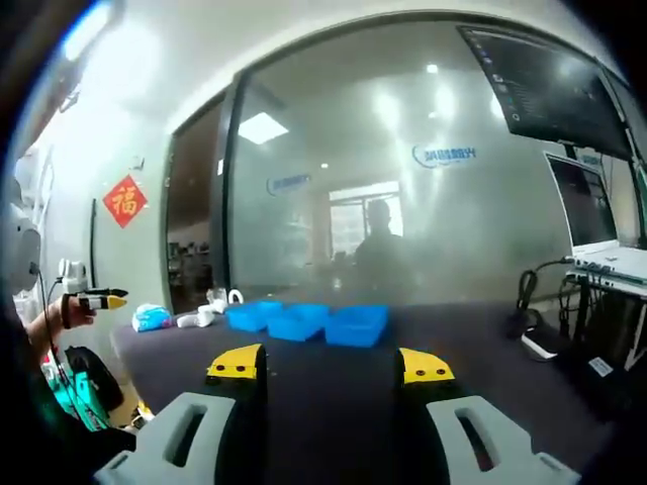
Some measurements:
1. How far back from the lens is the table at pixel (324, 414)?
roughly 21.6 centimeters
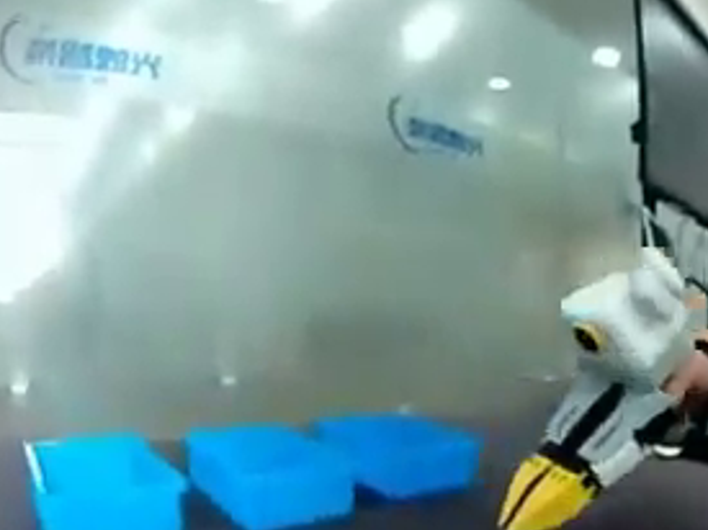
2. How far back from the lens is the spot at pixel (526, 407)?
roughly 108.4 centimeters
